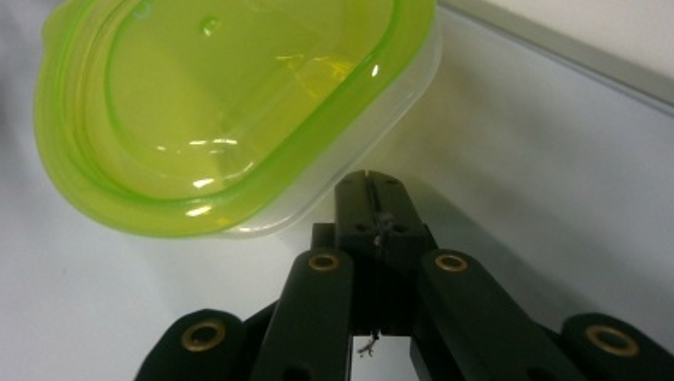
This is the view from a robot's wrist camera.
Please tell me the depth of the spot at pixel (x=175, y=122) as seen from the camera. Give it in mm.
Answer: approximately 163 millimetres
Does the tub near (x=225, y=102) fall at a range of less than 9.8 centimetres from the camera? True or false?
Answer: false
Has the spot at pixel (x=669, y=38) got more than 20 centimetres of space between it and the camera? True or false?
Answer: false
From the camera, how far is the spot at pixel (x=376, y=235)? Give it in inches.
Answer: approximately 3.1 inches
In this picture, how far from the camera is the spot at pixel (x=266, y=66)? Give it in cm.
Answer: approximately 15.8 centimetres
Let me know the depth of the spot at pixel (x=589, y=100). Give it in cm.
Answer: approximately 11.6 centimetres
